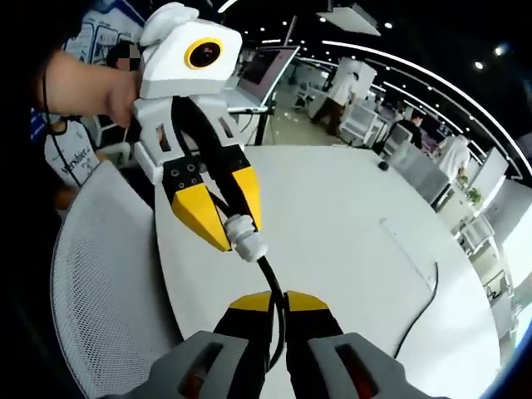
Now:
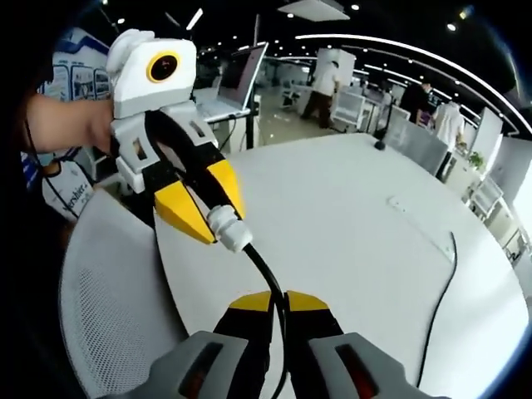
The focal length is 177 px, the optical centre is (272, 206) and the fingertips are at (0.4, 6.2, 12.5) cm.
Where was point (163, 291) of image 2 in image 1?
[156, 276]
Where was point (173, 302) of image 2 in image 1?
[165, 290]
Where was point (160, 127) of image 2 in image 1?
[187, 116]
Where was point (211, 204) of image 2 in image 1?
[231, 211]
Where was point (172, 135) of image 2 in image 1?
[198, 128]
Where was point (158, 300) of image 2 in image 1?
[150, 286]
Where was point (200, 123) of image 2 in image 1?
[229, 121]
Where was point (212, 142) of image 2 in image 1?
[239, 145]
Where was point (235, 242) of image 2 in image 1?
[250, 253]
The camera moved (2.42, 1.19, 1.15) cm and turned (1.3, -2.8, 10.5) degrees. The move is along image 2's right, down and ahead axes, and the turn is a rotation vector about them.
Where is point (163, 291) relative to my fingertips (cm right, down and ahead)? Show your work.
In image 1: (156, 276)
Lens distortion: too large to triangulate
Estimated depth ≈ 24.2 cm
Right of the camera ≈ -19.4 cm
Down from the camera ≈ 15.0 cm
From the fingertips = (right, down, depth) - fingertips = (-19.4, 15.0, 24.2) - (0.4, 6.2, 12.5) = (-19.8, 8.8, 11.7) cm
If I closed now, would that point be between the fingertips? no
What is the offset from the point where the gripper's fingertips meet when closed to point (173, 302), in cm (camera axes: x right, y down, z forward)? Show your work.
In image 1: (165, 290)
Lens distortion: too large to triangulate
Estimated depth ≈ 23.3 cm
Right of the camera ≈ -17.0 cm
Down from the camera ≈ 16.4 cm
From the fingertips = (right, down, depth) - fingertips = (-17.0, 16.4, 23.3) - (0.4, 6.2, 12.5) = (-17.4, 10.2, 10.8) cm
If I closed now, would that point be between the fingertips? no
